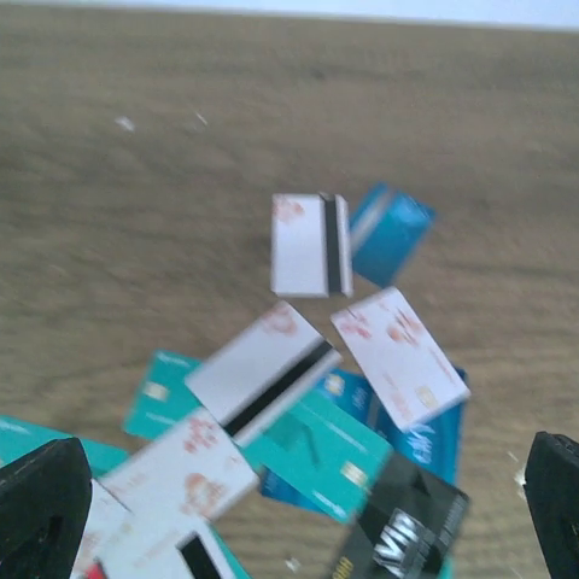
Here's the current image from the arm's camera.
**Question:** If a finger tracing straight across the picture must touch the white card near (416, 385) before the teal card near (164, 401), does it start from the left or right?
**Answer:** right

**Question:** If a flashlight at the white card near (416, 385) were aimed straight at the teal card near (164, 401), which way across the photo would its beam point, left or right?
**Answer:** left

